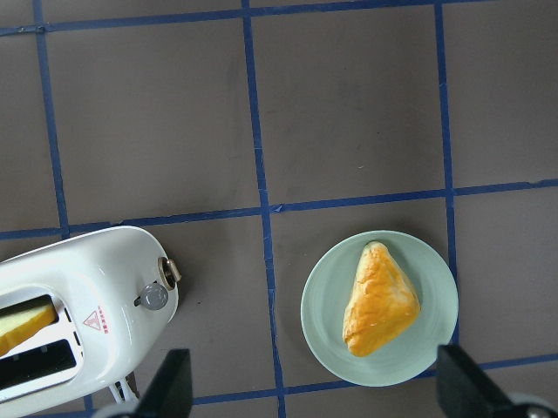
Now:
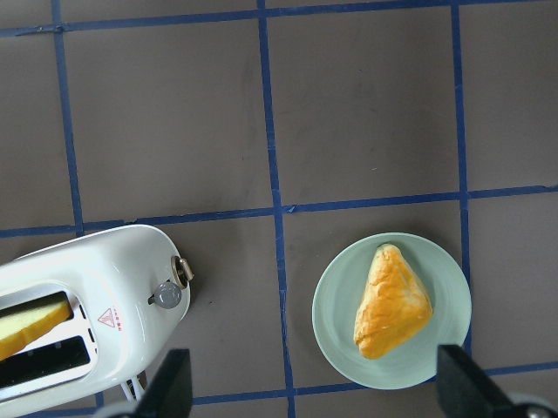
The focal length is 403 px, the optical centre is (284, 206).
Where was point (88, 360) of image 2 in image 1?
[74, 364]
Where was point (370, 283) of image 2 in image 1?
[358, 281]
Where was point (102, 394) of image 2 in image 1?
[90, 397]
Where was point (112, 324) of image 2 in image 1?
[97, 327]
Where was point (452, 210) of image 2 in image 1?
[438, 207]
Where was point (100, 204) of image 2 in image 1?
[86, 206]
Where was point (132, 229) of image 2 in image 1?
[119, 231]
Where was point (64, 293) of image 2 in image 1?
[48, 296]
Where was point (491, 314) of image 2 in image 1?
[478, 310]
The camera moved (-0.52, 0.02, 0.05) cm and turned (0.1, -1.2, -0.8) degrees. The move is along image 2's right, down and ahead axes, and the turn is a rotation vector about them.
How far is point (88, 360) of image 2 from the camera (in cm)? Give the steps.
Match in image 1: (74, 364)
Lens distortion: small
Without the rotation = (74, 364) rotated by (-0.1, 1.2, 0.8) degrees = (82, 360)
Parallax in x = 82 - 88 = -6 px, too small to triangulate
Estimated depth ~ 35.3 cm
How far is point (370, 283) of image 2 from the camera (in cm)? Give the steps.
Match in image 1: (358, 281)
Lens distortion: small
Without the rotation = (358, 281) rotated by (-0.1, 1.2, 0.8) degrees = (366, 283)
Parallax in x = 366 - 370 = -4 px, too small to triangulate
Estimated depth ~ 49.6 cm
